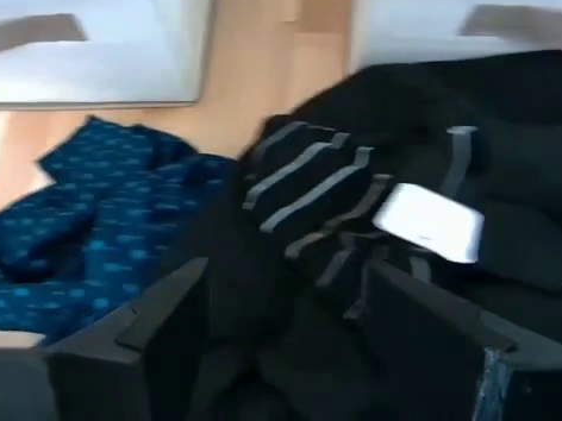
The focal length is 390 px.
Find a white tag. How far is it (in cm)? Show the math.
Location: (420, 217)
Edges: (386, 201), (477, 242)
Span in the image = √((477 - 386)² + (242 - 201)²) = 100 px
Actual span ≈ 4.4 cm
Depth = focal length · actual span / span in the image = 390 · 4.4 / 100 = 17.2 cm
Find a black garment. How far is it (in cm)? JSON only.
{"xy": [513, 99], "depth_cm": 25.0}
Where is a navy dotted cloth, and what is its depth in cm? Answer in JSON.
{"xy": [50, 261], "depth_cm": 24.8}
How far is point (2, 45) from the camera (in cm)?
30.2
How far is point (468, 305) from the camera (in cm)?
7.5
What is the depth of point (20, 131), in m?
0.382
